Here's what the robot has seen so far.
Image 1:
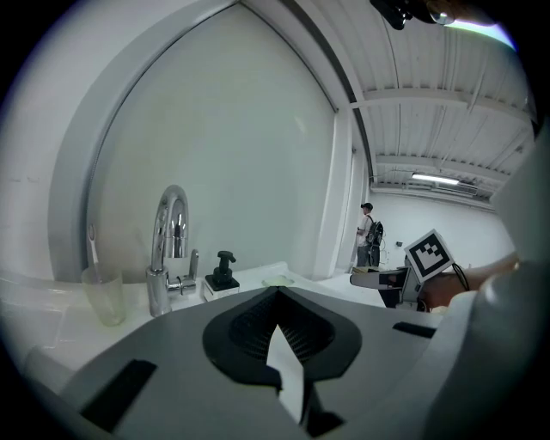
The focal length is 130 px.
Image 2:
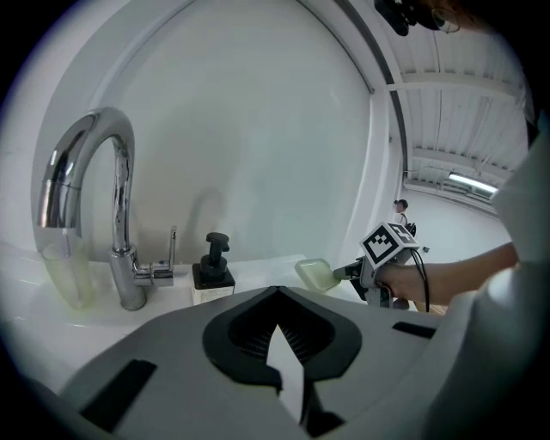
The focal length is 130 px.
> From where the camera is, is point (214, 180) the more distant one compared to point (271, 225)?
nope
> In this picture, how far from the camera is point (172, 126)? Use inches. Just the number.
9.8
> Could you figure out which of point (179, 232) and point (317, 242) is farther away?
point (317, 242)
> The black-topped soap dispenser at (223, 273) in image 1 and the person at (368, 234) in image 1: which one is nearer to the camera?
black-topped soap dispenser
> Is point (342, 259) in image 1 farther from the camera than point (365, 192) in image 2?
yep
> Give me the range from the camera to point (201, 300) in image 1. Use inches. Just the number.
10.8
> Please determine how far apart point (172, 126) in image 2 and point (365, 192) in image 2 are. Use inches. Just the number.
53.9
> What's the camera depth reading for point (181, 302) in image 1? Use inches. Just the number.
9.3
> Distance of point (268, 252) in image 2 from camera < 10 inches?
nope
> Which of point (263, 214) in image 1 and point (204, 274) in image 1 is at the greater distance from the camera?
point (263, 214) in image 1
